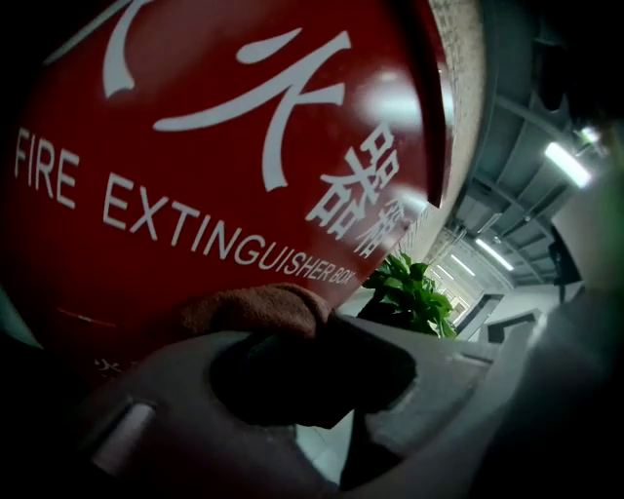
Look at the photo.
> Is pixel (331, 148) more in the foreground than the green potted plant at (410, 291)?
yes
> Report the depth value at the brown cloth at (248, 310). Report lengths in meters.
Depth: 0.079 m.
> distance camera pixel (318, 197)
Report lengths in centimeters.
It's about 6.7 cm away.
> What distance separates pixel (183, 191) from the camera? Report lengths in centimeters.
Roughly 3.6 cm.
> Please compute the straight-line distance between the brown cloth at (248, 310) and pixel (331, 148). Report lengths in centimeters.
Best guess: 9.5 cm.
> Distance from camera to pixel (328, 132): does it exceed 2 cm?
yes
